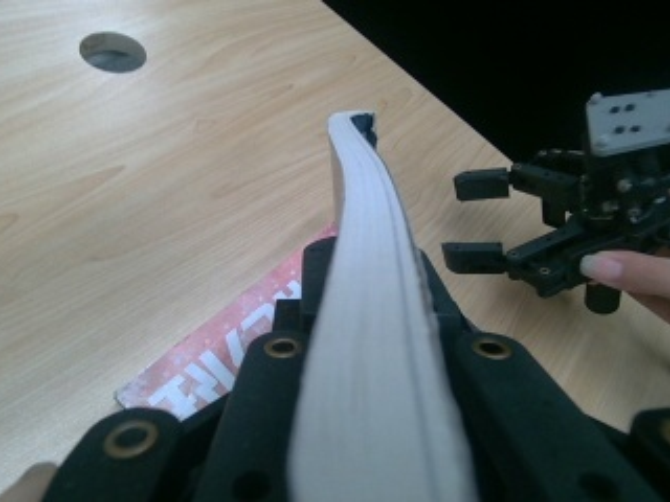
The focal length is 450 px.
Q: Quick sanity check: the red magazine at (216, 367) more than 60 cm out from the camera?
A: Nope.
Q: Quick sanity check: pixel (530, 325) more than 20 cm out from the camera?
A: Yep.
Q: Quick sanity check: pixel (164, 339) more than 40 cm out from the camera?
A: Nope.
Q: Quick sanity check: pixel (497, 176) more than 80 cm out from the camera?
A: Nope.
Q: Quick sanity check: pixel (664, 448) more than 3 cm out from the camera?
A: Yep.
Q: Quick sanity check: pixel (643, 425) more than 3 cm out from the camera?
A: Yep.
